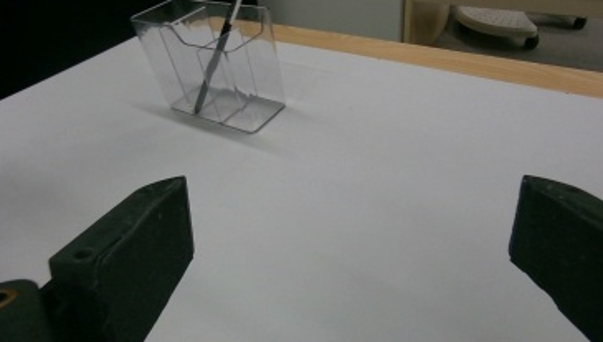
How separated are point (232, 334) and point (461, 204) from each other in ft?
0.58

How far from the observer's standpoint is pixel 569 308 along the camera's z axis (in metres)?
0.07

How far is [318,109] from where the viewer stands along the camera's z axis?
0.37 metres

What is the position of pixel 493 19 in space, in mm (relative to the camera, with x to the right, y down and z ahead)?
(905, -718, 1638)

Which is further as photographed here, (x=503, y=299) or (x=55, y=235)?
(x=55, y=235)

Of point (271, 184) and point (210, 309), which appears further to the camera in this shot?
point (271, 184)

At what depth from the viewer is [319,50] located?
1.547ft

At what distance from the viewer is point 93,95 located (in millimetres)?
457

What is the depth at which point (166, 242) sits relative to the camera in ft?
0.26

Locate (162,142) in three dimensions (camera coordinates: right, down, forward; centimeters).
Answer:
(-13.7, -2.8, 36.2)

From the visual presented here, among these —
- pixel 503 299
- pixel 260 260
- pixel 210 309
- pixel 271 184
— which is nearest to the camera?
pixel 503 299

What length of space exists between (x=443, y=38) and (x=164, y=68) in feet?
5.83

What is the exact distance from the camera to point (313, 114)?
364 millimetres

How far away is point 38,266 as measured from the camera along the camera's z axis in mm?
266

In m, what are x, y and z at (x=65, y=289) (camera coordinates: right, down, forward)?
(-0.038, 0.019, 0.060)

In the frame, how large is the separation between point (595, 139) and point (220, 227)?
312mm

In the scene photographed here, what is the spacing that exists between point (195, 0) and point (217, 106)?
111mm

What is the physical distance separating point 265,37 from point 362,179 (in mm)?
152

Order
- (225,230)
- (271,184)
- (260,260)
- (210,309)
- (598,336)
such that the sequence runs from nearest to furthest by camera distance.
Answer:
(598,336), (210,309), (260,260), (225,230), (271,184)

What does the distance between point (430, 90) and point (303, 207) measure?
0.656ft

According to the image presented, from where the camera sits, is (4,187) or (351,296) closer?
(351,296)

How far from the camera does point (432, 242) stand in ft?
0.78

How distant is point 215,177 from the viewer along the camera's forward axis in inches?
12.32
